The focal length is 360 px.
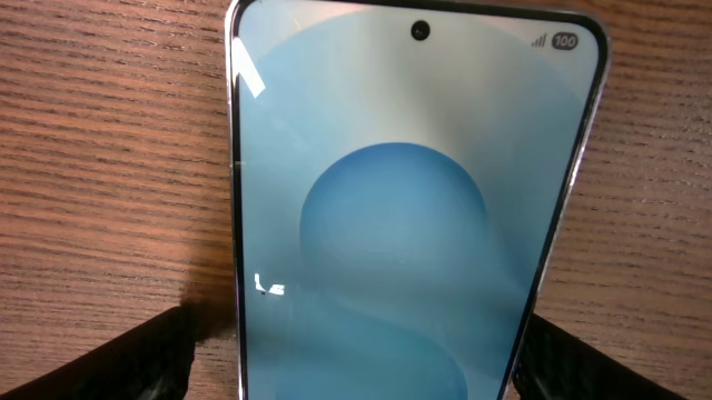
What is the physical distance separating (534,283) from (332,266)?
48 mm

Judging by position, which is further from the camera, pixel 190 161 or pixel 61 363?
pixel 61 363

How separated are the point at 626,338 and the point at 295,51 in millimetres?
113

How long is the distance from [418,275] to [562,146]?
4.0 cm

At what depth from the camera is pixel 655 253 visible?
0.090 m

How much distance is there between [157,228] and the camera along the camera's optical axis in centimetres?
8.8

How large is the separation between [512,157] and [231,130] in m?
0.056

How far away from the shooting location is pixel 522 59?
0.067 meters

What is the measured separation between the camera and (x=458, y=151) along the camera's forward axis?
72 millimetres

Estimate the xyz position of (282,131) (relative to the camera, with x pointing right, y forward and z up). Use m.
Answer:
(-0.014, 0.070, 0.013)

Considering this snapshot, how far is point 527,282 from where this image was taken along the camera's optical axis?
0.272 ft

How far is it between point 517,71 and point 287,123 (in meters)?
0.045

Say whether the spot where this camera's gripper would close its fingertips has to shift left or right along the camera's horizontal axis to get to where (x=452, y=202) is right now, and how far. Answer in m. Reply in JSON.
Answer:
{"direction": "right", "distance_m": 0.021}

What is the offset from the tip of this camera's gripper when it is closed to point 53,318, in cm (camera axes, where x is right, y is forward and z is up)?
(-8.1, 0.2, 0.2)

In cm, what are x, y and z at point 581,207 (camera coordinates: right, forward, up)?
(5.4, 8.5, -0.1)

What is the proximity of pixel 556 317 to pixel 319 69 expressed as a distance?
0.286 feet

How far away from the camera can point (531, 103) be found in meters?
0.069

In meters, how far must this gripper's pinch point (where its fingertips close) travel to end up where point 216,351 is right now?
0.040

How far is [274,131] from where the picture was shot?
0.229 feet

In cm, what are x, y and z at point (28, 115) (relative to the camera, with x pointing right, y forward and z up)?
(-7.2, 7.9, 1.9)

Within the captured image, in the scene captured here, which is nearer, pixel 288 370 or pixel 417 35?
pixel 417 35

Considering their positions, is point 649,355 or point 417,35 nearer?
point 417,35

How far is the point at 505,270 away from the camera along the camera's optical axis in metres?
0.081

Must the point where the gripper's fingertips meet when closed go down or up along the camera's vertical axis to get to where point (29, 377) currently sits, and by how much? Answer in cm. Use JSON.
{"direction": "down", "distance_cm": 1.8}

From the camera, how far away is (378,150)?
0.071 metres
